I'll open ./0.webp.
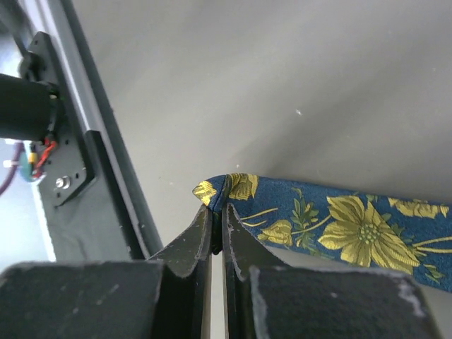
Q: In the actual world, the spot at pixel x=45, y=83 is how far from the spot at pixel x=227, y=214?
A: Estimated: 280 mm.
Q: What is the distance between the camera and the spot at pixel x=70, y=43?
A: 309 mm, roughly.
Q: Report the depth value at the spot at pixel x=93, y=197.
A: Looks like 272 mm.
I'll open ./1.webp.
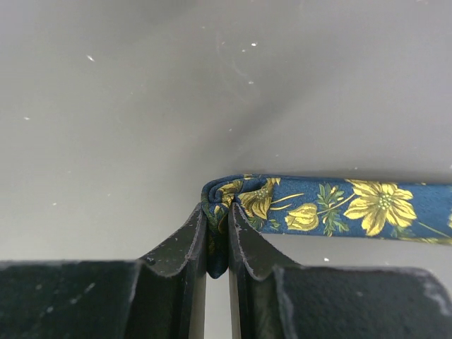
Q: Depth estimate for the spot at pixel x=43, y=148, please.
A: 161 mm from the camera.
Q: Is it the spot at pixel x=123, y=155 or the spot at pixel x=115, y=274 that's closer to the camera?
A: The spot at pixel x=115, y=274 is the nearer one.
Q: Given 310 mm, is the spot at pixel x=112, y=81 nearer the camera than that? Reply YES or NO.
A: YES
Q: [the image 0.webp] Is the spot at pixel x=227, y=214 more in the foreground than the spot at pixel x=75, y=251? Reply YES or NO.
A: YES
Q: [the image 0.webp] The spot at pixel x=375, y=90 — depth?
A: Estimated at 140 mm.
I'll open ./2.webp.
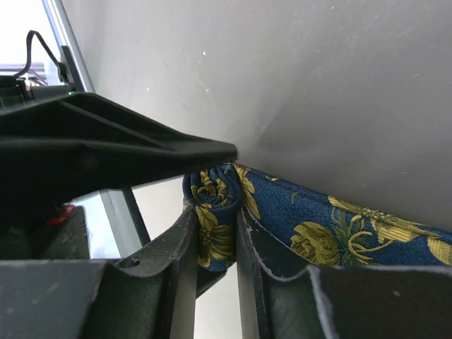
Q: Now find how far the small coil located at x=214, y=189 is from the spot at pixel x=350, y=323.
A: ~112 mm
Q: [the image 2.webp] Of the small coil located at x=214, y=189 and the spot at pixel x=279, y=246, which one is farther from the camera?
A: The small coil located at x=214, y=189 is deeper.
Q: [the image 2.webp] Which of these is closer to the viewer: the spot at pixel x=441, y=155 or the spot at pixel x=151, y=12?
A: Should be the spot at pixel x=441, y=155.
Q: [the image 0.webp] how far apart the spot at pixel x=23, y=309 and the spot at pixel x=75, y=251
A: Roughly 292 mm.
